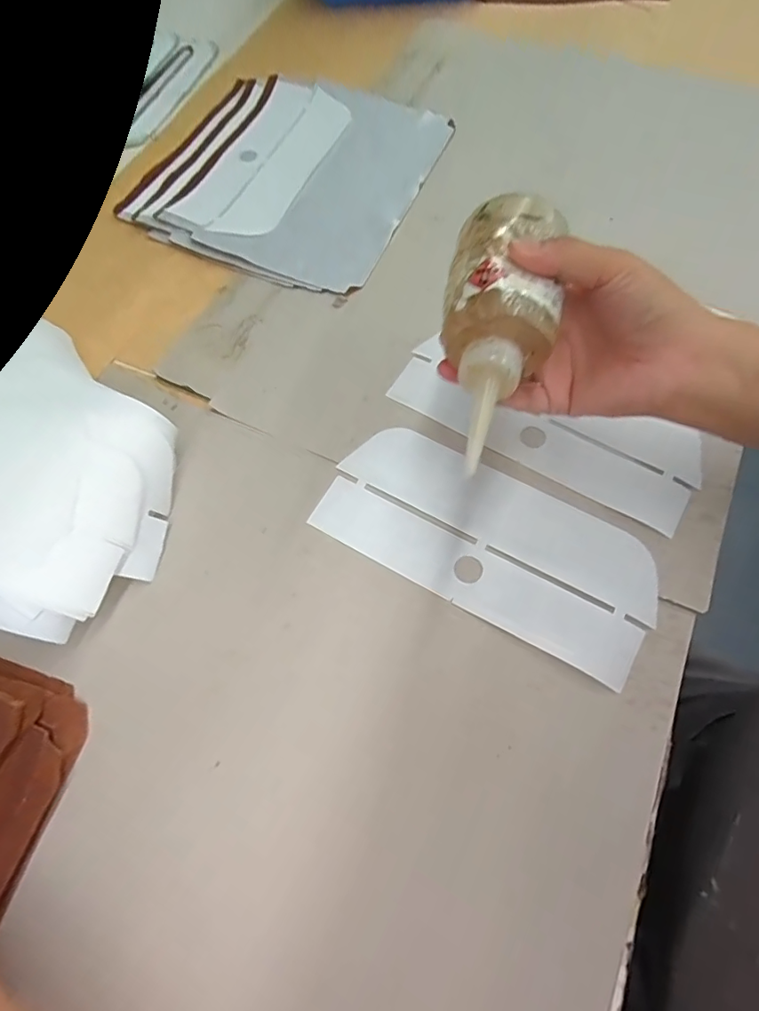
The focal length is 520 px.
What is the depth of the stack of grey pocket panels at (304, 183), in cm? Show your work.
Opposite edges: (116, 213), (451, 125)
Physical size ≈ 33.6 cm
Size in the image = sqrt((451 - 116)^2 + (213 - 125)^2) = 346 px
Depth = focal length * physical size / size in the image = 520 * 33.6 / 346 = 50.5 cm
